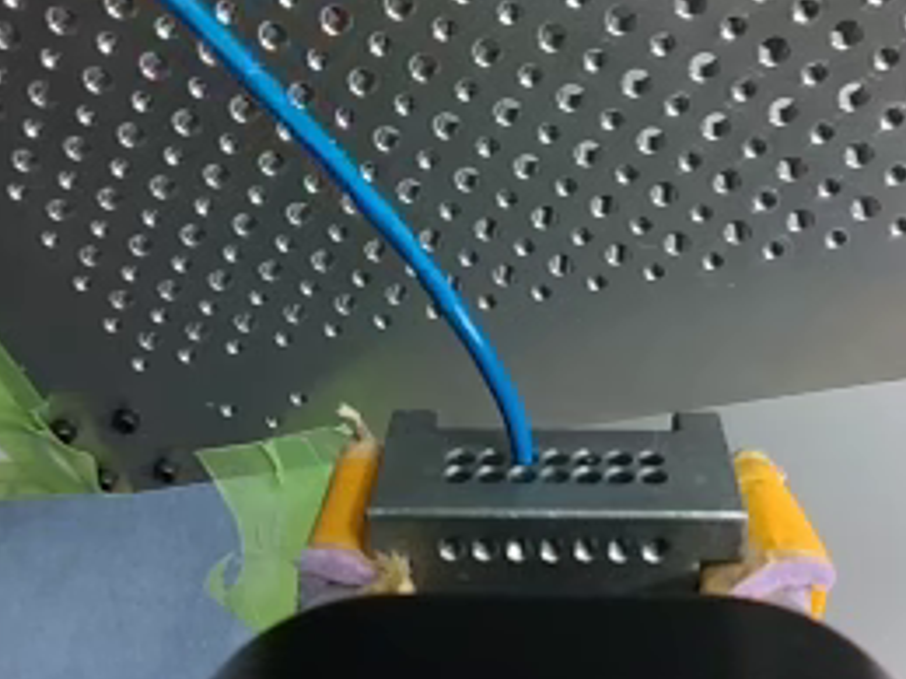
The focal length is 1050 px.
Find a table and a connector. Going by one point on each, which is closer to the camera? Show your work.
Table: pixel (848, 89), depth ≈ 31.4 cm
Connector: pixel (550, 484), depth ≈ 11.7 cm
Depths: 11.7 < 31.4
Closer: connector
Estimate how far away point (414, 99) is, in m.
0.322
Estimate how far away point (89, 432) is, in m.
0.434
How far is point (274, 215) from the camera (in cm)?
35.4
